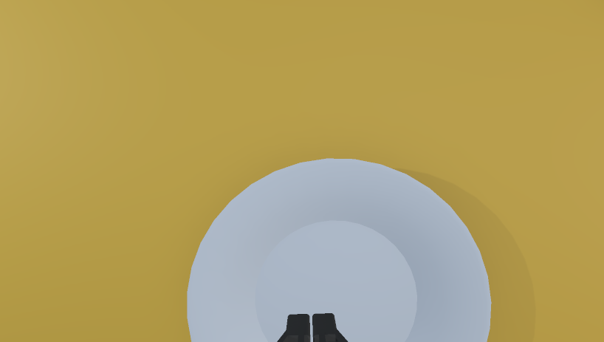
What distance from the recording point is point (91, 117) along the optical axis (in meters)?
0.234

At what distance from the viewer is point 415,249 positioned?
224 mm

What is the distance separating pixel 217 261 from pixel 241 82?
0.357ft

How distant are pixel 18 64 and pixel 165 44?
0.094 meters

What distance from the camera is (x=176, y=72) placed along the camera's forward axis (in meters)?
0.230

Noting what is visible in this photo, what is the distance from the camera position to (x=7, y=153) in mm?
237

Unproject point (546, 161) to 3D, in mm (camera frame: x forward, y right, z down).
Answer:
(225, 147, -6)

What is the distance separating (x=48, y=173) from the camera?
0.779 ft

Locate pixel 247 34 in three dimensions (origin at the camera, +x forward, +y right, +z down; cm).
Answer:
(22.7, -3.3, -8.3)

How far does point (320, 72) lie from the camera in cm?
22.7

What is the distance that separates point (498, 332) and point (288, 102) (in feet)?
0.632

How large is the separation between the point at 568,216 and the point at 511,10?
0.420ft

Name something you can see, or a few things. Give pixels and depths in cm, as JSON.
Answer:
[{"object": "plate", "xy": [339, 261], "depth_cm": 23.0}]

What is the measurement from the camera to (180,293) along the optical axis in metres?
0.239

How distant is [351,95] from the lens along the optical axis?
8.94 inches
